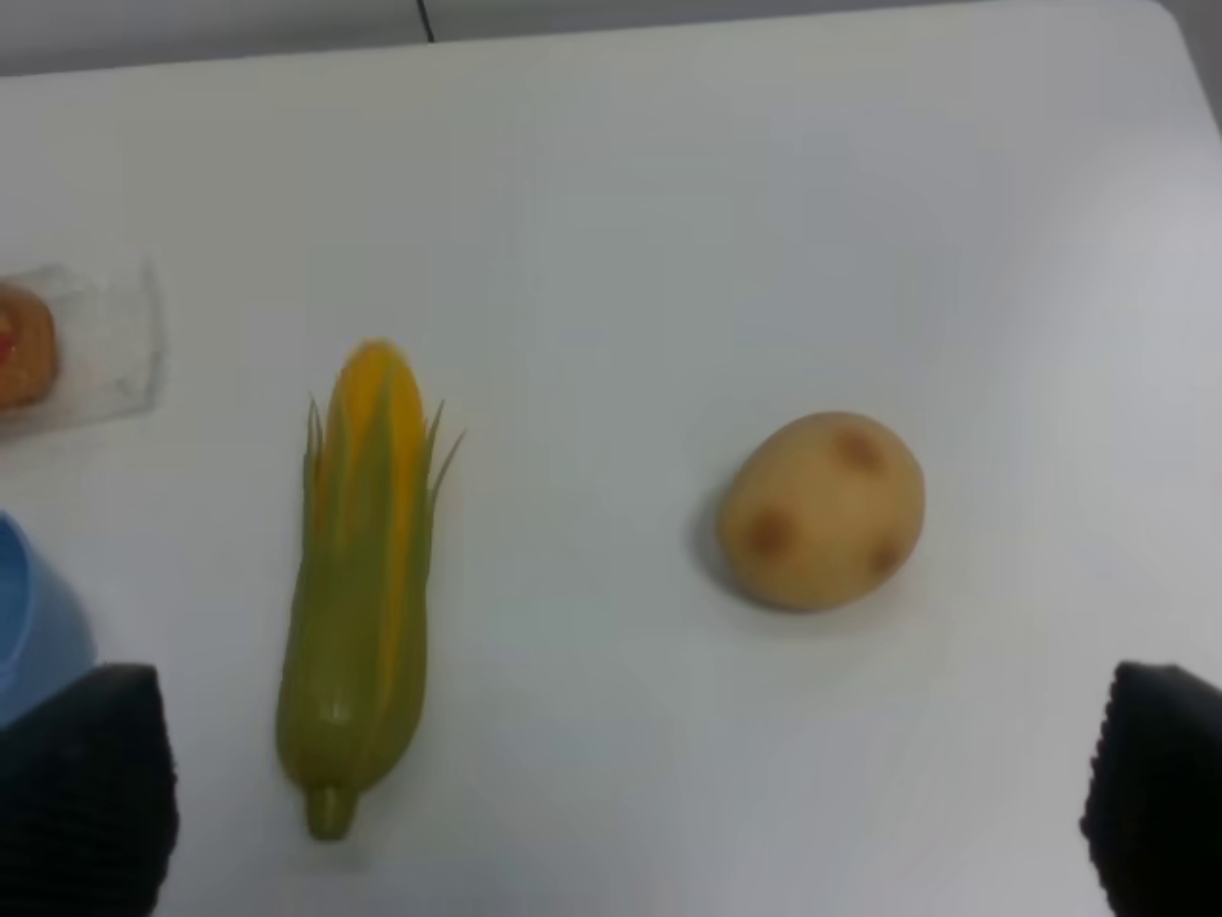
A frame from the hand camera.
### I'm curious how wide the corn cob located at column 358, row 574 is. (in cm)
4.6 cm

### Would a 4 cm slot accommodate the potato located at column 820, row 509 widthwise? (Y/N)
N

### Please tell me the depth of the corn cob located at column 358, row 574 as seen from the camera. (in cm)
40.2 cm

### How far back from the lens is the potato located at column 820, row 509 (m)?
0.387 m

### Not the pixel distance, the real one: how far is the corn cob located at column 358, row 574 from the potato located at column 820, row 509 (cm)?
16.1 cm

